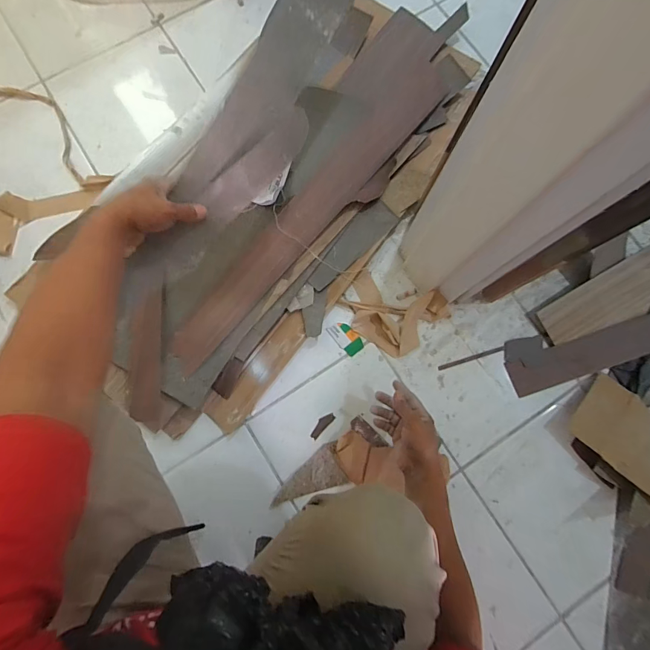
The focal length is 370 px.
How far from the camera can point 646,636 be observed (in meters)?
0.659

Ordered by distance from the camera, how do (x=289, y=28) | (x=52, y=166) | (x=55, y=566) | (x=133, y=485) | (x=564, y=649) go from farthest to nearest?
(x=52, y=166)
(x=564, y=649)
(x=289, y=28)
(x=133, y=485)
(x=55, y=566)

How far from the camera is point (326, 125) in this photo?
0.778 m

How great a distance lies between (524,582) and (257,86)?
0.953m

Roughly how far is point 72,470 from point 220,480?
1.561ft

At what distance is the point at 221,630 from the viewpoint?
0.827 feet

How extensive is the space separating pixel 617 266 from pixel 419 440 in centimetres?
57.4

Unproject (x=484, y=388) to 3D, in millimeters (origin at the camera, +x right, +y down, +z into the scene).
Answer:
(323, 128, 748)

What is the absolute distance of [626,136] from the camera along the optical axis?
0.991ft

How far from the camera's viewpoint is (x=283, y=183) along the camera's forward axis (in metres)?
0.758

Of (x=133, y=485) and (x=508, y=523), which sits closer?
(x=133, y=485)

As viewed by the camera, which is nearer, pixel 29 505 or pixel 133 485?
pixel 29 505

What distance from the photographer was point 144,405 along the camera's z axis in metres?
0.672

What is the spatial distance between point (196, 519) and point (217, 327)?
0.365 metres

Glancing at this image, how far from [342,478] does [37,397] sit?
53.7 centimetres

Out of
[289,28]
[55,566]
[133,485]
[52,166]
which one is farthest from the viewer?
[52,166]

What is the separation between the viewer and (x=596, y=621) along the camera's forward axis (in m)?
0.663

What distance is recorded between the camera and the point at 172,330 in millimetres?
689

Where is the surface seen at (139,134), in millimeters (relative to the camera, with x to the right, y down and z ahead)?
(-419, -432, 838)

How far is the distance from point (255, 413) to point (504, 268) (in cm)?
50.9

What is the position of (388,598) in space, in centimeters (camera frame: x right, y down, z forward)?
(5.3, 22.8, 30.9)

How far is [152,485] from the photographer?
46.6 cm

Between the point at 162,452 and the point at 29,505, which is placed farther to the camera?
the point at 162,452
